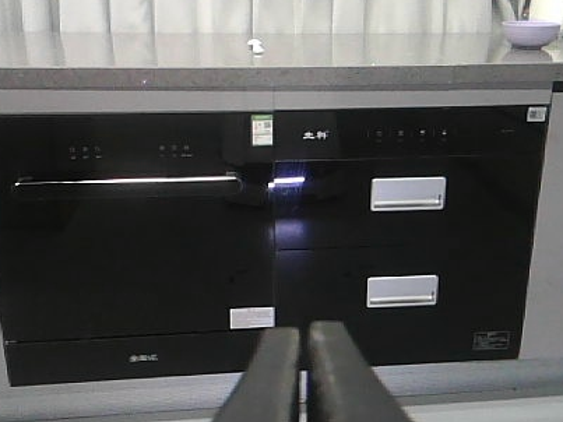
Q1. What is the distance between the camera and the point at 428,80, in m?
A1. roughly 1.392 m

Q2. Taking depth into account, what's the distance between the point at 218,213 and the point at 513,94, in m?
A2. roughly 0.662 m

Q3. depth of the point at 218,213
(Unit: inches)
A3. roughly 57.4 in

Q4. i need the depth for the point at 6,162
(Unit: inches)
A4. roughly 54.0 in

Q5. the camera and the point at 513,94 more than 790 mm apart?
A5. yep

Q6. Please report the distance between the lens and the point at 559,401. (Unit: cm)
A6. roughly 172.6 cm

